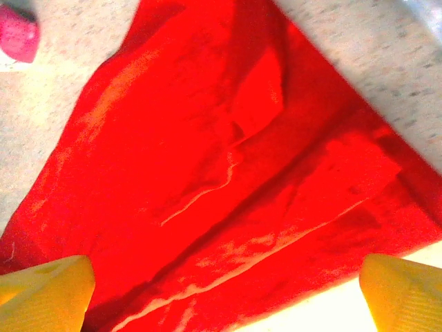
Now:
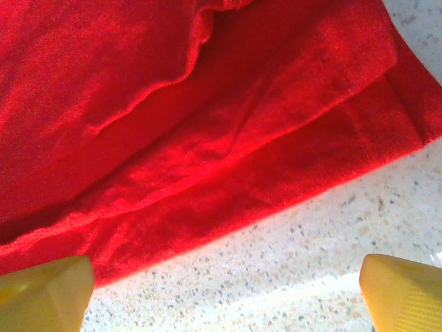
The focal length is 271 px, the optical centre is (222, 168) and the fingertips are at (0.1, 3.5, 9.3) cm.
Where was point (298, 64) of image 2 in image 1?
[316, 175]
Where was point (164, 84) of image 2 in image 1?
[210, 190]
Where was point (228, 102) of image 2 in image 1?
[264, 204]
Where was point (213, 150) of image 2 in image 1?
[260, 243]
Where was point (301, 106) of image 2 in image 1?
[327, 207]
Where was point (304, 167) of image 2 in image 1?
[340, 254]
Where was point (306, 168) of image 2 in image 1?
[342, 255]
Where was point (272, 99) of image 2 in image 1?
[301, 203]
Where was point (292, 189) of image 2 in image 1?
[333, 273]
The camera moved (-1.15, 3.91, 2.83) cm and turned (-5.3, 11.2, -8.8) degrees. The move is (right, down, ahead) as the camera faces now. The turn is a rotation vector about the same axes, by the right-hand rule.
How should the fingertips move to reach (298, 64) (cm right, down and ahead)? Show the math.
Same point in image 1: (316, 175)
Lens distortion: small
With the camera's turn undone = (316, 175) rotated by (5.3, -11.2, 8.8) degrees = (260, 160)
Parallax in y = 160 - 64 = 96 px
Pixels from centre = 160 - 168 = -8 px
Depth = (focal length · move down - pixels from centre · move ahead) / parallax = (271 · 3.91 - (-8) · 2.83) / 96 = (1059.61 - (-22.64)) / 96 = 1082.25 / 96 = 11.3 cm
Right of the camera = (x - centre x) · depth / focal length = (298 - 222) · 11.3 / 271 = 3.2 cm
Down from the camera = (y - centre y) · depth / focal length = (64 - 168) · 11.3 / 271 = -4.3 cm
From the fingertips = (right, down, depth) - fingertips = (3.2, -4.3, 11.3) - (0.1, 3.5, 9.3) = (3.1, -7.8, 2.0) cm
Would closing now pinch that exact spot? no
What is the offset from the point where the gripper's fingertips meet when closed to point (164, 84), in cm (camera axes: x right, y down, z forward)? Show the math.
Same point in image 1: (210, 190)
Lens distortion: small
With the camera's turn undone = (210, 190) rotated by (5.3, -11.2, 8.8) degrees = (155, 159)
Parallax in y = 159 - 84 = 75 px
Pixels from centre = 159 - 168 = -9 px
Depth = (focal length · move down - pixels from centre · move ahead) / parallax = (271 · 3.91 - (-9) · 2.83) / 75 = (1059.61 - (-25.47)) / 75 = 1085.08 / 75 = 14.5 cm
Right of the camera = (x - centre x) · depth / focal length = (164 - 222) · 14.5 / 271 = -3.1 cm
Down from the camera = (y - centre y) · depth / focal length = (84 - 168) · 14.5 / 271 = -4.5 cm
From the fingertips = (right, down, depth) - fingertips = (-3.1, -4.5, 14.5) - (0.1, 3.5, 9.3) = (-3.2, -8.0, 5.2) cm
Would closing now pinch that exact spot? no
